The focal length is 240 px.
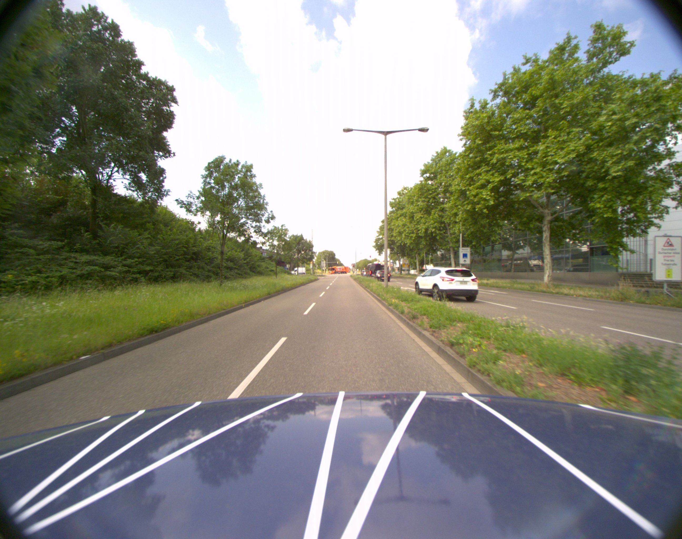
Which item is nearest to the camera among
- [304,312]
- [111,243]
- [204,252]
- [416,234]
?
[304,312]

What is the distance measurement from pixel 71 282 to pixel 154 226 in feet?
32.6

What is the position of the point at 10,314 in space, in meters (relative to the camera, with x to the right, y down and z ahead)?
(-8.64, 1.09, 6.25)

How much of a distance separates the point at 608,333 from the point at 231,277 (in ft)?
71.1

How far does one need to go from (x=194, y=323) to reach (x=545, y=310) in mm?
13321

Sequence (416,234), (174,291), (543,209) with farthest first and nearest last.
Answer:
(416,234) → (543,209) → (174,291)

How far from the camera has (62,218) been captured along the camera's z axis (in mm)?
12269

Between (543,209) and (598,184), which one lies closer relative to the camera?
(598,184)

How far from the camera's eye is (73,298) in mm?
8938

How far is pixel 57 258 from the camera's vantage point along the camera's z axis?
1117 centimetres

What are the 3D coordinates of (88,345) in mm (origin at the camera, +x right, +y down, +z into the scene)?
(-5165, 1482, 4872)

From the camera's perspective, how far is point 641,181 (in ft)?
36.3

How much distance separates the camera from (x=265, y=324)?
25.4 ft

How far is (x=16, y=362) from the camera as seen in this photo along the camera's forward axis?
3.78 m

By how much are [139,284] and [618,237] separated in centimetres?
2534

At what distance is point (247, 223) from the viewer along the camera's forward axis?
17015 millimetres

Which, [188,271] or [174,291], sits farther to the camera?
[188,271]

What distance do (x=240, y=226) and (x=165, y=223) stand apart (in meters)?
8.53

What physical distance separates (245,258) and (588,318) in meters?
28.4

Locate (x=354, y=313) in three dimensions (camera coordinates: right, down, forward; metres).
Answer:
(0.49, 1.62, 9.50)

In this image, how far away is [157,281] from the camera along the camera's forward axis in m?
14.5

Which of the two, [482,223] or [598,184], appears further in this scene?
[482,223]

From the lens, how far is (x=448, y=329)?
574 cm
